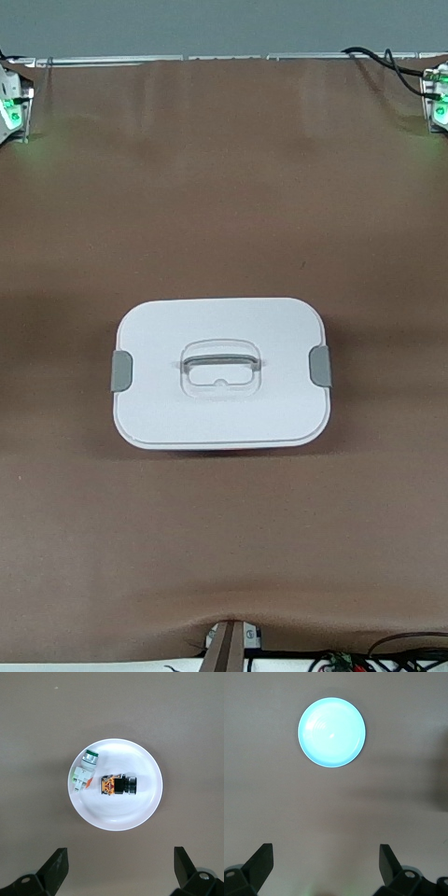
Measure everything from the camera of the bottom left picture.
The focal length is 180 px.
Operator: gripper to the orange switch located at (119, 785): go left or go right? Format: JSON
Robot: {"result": "left"}
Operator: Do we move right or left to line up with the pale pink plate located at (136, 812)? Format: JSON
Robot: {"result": "right"}
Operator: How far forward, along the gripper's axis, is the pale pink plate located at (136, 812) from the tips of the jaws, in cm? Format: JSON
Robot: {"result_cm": 21.3}
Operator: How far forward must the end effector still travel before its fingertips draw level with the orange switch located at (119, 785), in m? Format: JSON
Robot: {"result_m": 0.180}
